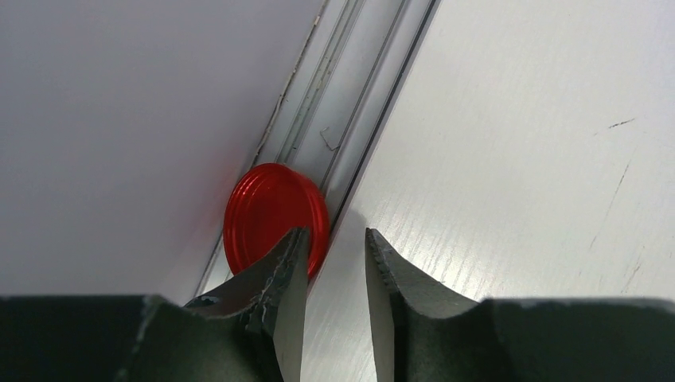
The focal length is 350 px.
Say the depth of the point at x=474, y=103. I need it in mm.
164 mm.
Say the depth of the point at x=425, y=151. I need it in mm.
163 mm.
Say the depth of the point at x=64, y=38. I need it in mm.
181 mm.
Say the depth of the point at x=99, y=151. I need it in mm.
185 mm.
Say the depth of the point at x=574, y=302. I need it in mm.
34 mm.
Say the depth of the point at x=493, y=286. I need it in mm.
170 mm.
